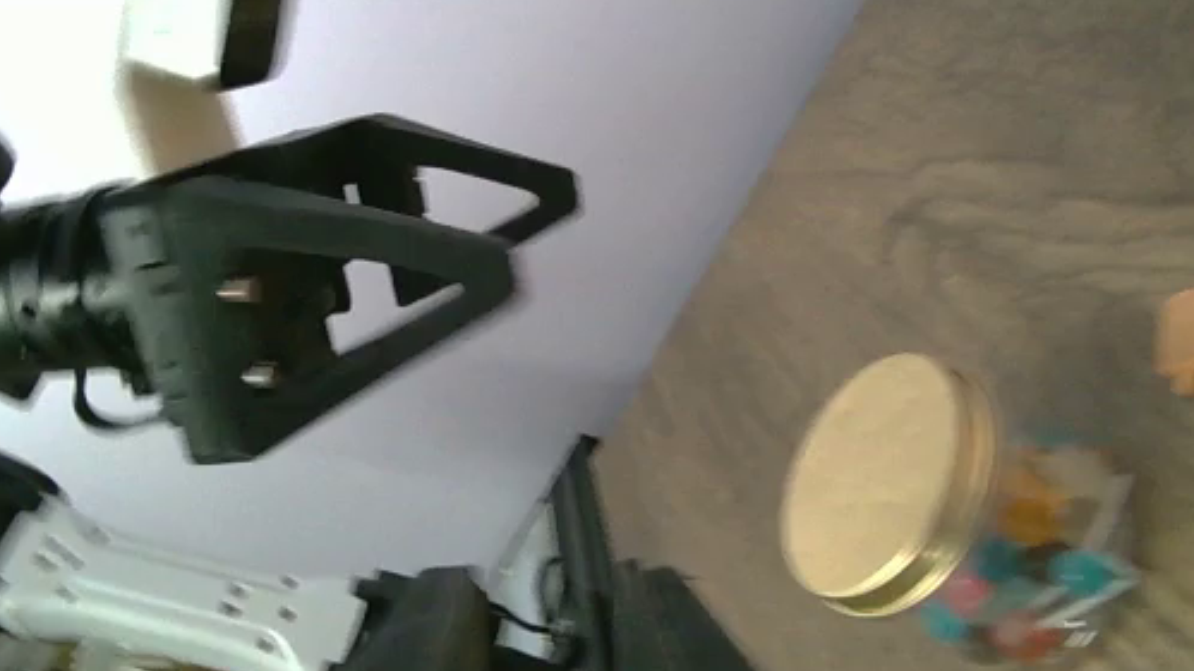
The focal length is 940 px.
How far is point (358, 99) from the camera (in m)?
0.716
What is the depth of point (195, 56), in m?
0.237
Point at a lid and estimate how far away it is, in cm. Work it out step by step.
Location: (890, 480)
Opposite edges: (831, 605), (949, 369)
Span in the image = √((949 − 831)² + (605 − 369)²) = 264 px
Actual span ≈ 7.9 cm
Depth = focal length × actual span ÷ span in the image = 940 × 7.9 ÷ 264 = 28.1 cm
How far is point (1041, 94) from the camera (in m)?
0.414
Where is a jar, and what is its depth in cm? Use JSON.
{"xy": [950, 521], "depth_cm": 25.7}
